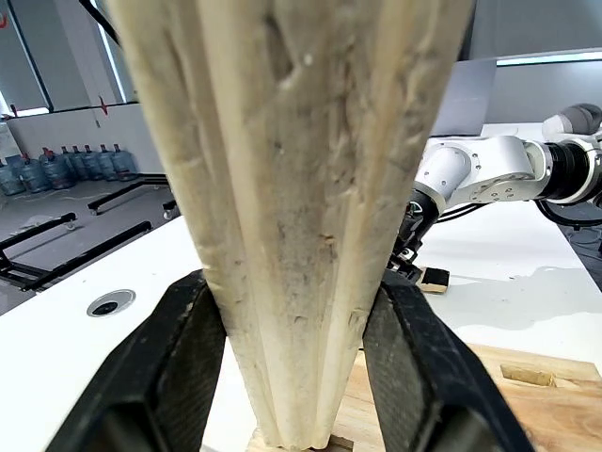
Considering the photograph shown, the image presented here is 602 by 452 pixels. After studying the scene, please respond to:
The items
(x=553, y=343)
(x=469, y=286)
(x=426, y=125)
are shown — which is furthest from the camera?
(x=469, y=286)

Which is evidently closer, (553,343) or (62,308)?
(553,343)

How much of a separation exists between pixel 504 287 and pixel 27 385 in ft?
1.702

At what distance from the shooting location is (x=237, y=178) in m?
0.054

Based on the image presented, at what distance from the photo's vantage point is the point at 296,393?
0.098 meters

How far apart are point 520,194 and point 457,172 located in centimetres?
7.8

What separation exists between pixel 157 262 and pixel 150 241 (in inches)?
3.26

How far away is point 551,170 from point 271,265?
360 millimetres

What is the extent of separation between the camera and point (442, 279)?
33.4cm

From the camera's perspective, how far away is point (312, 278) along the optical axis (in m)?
0.066

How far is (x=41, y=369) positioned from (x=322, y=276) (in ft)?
1.202

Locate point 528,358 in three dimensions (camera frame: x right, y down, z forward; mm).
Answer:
(187, 92, 235)

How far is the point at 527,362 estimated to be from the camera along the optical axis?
9.15 inches

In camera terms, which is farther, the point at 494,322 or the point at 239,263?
the point at 494,322

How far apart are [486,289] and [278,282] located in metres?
0.358

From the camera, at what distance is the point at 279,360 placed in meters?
0.086

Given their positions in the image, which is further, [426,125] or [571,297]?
[571,297]

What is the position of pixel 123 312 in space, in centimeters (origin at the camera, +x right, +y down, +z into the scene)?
(-21.9, 8.1, 35.3)

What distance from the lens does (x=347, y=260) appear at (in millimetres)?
63

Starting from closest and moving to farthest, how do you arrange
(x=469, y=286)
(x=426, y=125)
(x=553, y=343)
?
(x=426, y=125) → (x=553, y=343) → (x=469, y=286)

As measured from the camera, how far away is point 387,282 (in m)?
0.075

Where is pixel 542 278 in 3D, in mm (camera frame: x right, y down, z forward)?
(296, 39, 351)

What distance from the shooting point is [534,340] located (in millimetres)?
278
